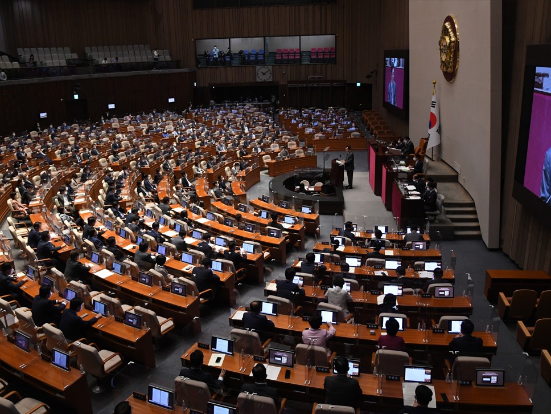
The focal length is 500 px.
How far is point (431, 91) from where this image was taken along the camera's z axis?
735 inches

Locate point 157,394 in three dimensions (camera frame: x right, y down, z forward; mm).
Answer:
(-1432, 2267, 6079)

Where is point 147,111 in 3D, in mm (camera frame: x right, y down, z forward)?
(-8955, -6679, 35124)

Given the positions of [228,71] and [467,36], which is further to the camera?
[228,71]

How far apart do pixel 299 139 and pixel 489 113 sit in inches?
643

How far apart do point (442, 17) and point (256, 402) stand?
15.2m

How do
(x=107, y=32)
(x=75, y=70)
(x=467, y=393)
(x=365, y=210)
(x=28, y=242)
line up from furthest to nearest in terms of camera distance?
1. (x=107, y=32)
2. (x=75, y=70)
3. (x=365, y=210)
4. (x=28, y=242)
5. (x=467, y=393)

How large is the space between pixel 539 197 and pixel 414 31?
13.0 metres

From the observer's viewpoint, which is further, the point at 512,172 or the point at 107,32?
the point at 107,32

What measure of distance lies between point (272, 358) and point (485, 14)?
10.2m

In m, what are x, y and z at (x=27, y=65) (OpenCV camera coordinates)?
(-14.48, -8.21, 29.14)

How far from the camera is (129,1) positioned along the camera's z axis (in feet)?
122

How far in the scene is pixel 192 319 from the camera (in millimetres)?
8618

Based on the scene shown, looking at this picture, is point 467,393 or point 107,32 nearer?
point 467,393

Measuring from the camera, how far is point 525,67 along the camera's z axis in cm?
1058

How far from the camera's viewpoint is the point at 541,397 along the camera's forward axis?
735 cm

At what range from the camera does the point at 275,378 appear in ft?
21.7

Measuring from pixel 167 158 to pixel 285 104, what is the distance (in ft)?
60.7

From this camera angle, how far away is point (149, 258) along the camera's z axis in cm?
1054

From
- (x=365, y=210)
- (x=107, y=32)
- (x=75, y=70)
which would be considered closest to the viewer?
(x=365, y=210)

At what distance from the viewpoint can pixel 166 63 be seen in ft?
118

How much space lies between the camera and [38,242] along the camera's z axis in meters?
11.7

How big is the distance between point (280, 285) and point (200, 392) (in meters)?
3.36
